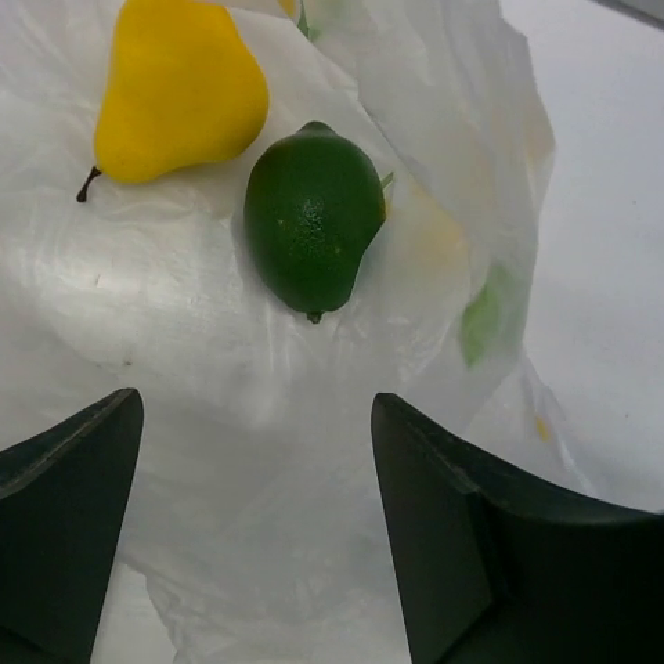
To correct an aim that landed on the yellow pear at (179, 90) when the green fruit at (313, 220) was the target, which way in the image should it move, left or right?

right

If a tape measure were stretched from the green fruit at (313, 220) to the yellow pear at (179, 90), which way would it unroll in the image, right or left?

left

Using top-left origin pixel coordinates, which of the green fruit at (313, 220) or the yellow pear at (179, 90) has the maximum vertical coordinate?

the green fruit

